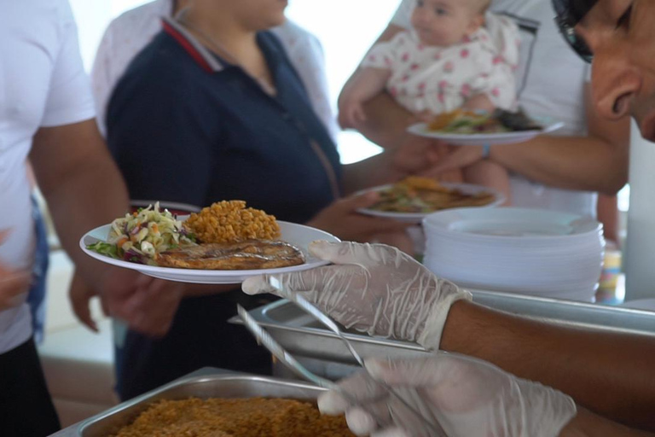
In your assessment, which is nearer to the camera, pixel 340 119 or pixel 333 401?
pixel 333 401

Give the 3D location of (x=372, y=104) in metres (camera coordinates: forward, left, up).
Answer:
(2.24, -0.14, 0.35)

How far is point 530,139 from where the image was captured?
1.96 metres

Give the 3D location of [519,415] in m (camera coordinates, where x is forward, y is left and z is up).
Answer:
(0.67, -0.18, -0.18)

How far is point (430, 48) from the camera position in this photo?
2.18 meters

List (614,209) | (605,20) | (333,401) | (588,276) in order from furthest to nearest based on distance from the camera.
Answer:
(614,209) → (588,276) → (605,20) → (333,401)

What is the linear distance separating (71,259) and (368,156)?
908mm

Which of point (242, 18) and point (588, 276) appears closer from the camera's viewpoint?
point (588, 276)

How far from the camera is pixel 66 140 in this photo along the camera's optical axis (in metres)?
1.39

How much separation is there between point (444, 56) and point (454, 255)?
3.58 feet

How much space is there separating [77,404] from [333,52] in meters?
1.58

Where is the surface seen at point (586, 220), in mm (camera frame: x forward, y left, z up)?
(1318, -473, -4)

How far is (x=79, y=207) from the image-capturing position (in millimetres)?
1393

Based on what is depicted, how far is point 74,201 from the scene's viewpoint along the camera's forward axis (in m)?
1.40

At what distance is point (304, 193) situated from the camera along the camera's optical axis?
1796 mm

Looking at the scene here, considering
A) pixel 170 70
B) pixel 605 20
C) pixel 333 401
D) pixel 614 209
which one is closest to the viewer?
pixel 333 401

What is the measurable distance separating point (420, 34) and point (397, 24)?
4.0 inches

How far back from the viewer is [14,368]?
50.5 inches

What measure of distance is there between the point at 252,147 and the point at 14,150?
0.57m

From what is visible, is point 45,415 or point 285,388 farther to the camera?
point 45,415

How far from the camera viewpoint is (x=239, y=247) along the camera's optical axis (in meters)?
0.87

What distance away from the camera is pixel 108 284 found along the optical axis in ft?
4.36

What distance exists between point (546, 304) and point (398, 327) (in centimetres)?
35
